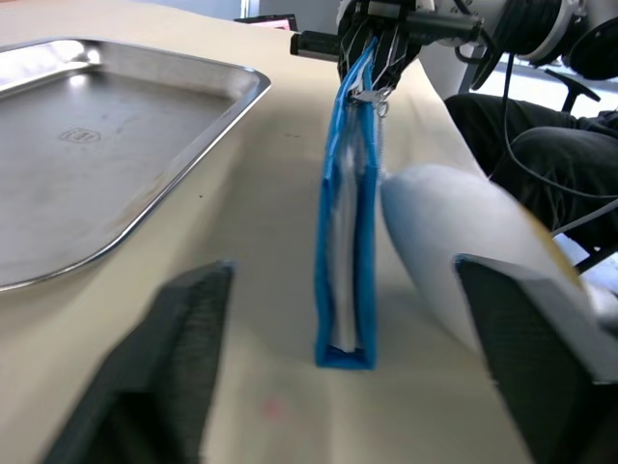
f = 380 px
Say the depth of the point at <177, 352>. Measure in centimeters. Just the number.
6.4
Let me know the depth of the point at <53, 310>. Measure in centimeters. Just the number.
13.9
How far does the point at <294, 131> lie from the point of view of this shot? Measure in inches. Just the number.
11.7
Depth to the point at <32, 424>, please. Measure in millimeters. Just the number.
108
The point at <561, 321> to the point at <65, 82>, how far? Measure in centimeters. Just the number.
39.7
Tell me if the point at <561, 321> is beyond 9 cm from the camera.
no
